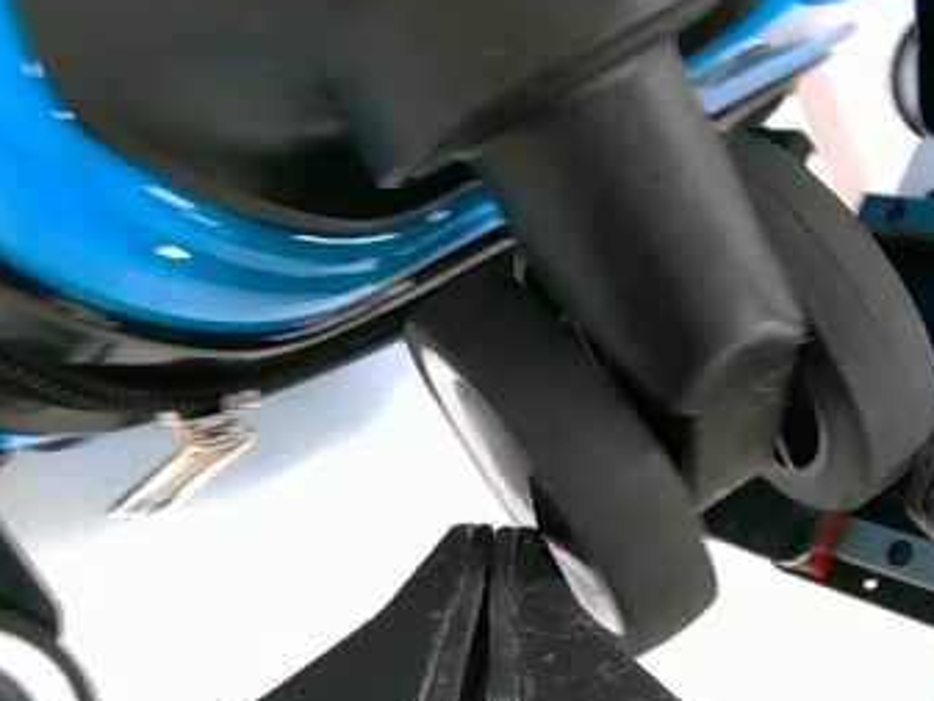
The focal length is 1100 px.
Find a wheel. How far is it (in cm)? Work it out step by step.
Location: (561, 444)
Edges: (449, 289), (685, 625)
Size in the image = √((685 − 449)² + (625 − 289)²) = 411 px
Physical size ≈ 4.9 cm
Distance = focal length × physical size / size in the image = 1100 × 4.9 / 411 = 13.1 cm
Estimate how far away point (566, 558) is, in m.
0.133
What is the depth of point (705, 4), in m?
0.109
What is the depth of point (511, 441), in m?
0.125
